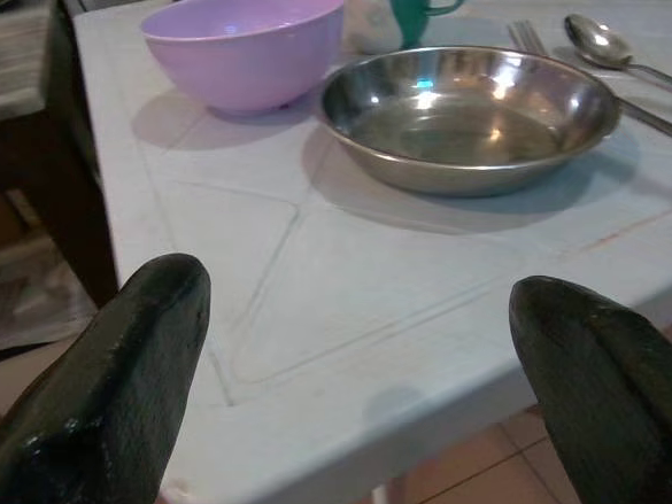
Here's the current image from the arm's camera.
nearer the camera? point (410, 207) or point (136, 381)
(a) point (410, 207)
(b) point (136, 381)

(b)

how far away is point (130, 124) from the camera in this shot
(a) 656 millimeters
(b) 348 millimeters
(c) 184 millimeters

(b)

How far off is point (472, 77) from whoever took this picture?
(a) 316 millimeters
(b) 86 millimeters
(c) 45 millimeters
(d) 165 millimeters

(a)

Can you tell if point (480, 105) is closer to the camera than point (298, 248)?
(a) Yes
(b) No

(b)

